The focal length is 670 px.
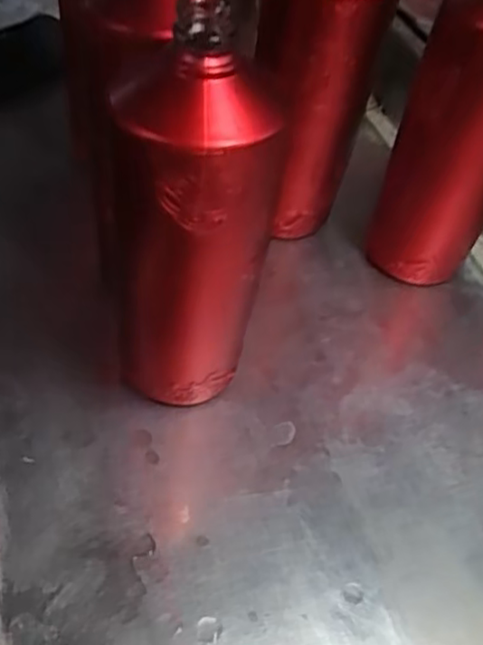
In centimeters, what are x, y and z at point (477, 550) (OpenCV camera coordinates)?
(13.2, 12.8, 37.2)

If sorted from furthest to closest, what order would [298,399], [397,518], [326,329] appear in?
[326,329], [298,399], [397,518]

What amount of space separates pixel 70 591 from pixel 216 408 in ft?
0.477

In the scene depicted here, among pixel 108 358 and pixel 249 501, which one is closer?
pixel 249 501

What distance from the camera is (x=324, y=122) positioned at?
0.486 m

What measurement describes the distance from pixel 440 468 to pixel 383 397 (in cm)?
5.9

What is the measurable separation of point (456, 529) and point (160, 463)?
17.3 centimetres

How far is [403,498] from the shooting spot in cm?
39.1

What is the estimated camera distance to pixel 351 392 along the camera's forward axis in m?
0.440

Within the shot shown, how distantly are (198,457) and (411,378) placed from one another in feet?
0.534

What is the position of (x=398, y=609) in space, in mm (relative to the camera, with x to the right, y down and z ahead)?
(82, 149, 339)

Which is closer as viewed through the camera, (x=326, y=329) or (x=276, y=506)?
(x=276, y=506)

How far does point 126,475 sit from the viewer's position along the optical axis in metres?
0.370

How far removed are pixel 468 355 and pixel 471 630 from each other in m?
0.203

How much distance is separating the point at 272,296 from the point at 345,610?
0.240m

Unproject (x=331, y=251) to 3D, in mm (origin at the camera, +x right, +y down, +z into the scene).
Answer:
(71, -55, 555)

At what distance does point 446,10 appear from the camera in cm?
45.1

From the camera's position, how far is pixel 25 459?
14.45 inches

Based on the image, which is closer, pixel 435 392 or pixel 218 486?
pixel 218 486

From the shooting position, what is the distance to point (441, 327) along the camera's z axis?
50.7cm

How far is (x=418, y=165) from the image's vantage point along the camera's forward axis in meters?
0.474

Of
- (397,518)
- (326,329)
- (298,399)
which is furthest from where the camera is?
(326,329)

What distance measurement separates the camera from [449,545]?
37.1 cm
